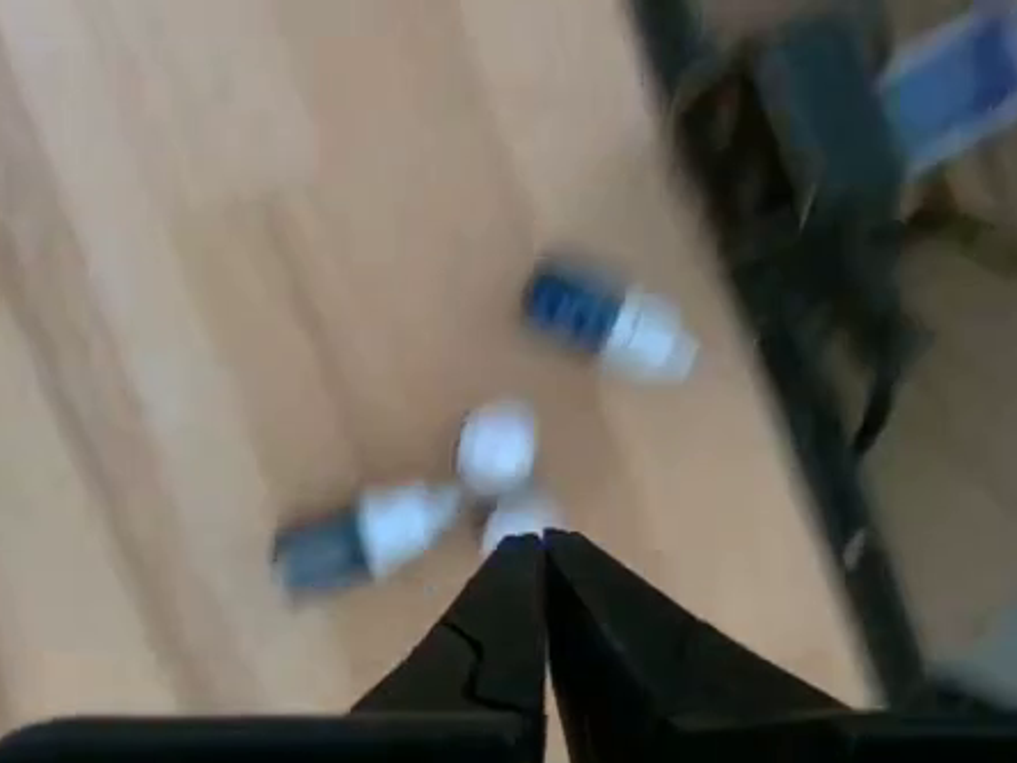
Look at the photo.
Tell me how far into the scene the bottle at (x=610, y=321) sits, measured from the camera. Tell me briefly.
From where the picture was taken, the bottle at (x=610, y=321) is about 7.3 inches away.

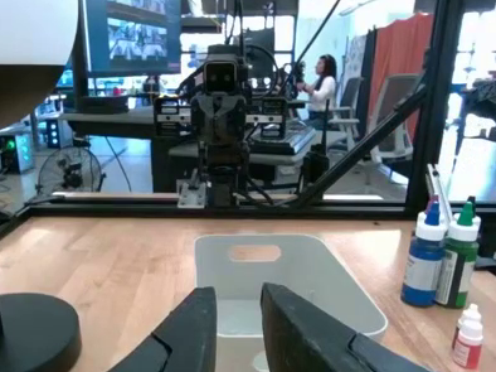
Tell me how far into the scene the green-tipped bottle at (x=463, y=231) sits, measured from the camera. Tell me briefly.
From where the picture was taken, the green-tipped bottle at (x=463, y=231) is about 16.6 inches away.

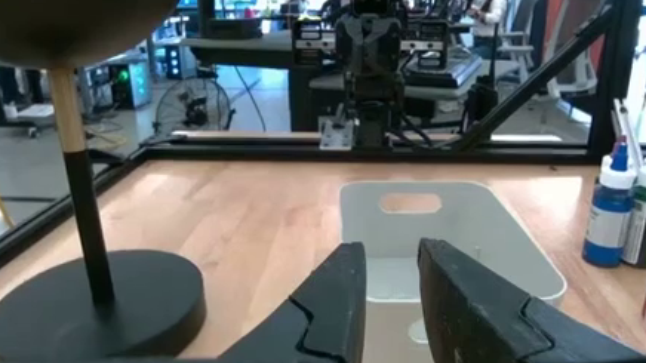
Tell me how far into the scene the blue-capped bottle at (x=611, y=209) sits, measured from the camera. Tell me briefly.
From where the picture was taken, the blue-capped bottle at (x=611, y=209) is about 17.0 inches away.

